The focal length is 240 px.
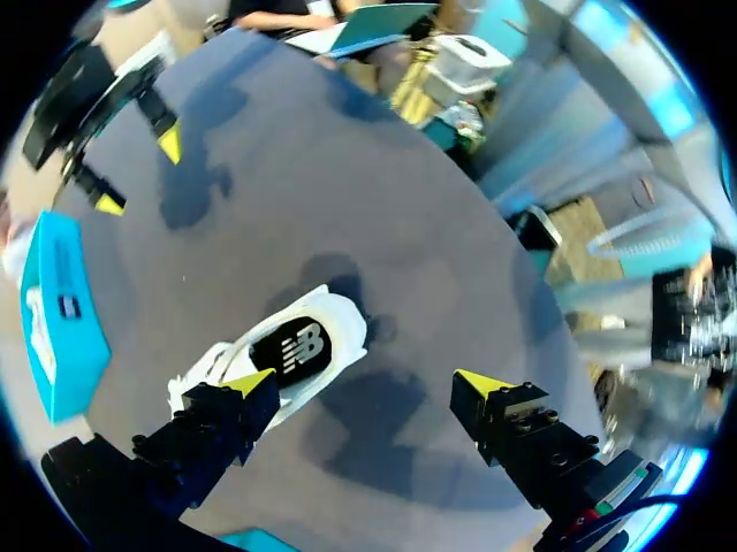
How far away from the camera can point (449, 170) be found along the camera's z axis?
1.036 ft

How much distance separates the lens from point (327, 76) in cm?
32.0

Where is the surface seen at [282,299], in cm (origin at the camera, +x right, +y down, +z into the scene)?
(-9.9, 2.2, 27.6)

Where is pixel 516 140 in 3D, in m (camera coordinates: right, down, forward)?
(0.357, -0.336, 0.429)

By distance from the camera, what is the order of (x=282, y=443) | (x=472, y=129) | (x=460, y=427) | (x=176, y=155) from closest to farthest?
(x=176, y=155) → (x=282, y=443) → (x=460, y=427) → (x=472, y=129)

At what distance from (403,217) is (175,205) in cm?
34.0

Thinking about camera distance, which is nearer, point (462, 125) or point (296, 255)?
point (296, 255)

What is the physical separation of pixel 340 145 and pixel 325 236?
0.139 meters

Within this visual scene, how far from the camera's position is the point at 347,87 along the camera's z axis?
320 mm

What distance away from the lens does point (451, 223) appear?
1.004 feet

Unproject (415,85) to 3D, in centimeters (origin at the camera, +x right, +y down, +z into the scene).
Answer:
(33.1, -134.1, 124.5)

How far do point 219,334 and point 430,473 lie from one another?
1.152ft

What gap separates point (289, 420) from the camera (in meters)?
0.259

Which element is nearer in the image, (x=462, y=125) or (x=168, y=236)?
(x=168, y=236)

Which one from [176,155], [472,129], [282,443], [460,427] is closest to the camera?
[176,155]

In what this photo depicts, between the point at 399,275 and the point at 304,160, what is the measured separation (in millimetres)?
202

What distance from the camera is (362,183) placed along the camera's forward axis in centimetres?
30.1

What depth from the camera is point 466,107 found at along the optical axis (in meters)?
0.784

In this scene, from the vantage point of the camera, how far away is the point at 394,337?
283 mm

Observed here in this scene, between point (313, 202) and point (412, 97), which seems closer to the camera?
point (313, 202)

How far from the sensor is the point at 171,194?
27.3 centimetres

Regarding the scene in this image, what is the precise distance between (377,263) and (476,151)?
1.993ft

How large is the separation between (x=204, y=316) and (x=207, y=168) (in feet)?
0.725
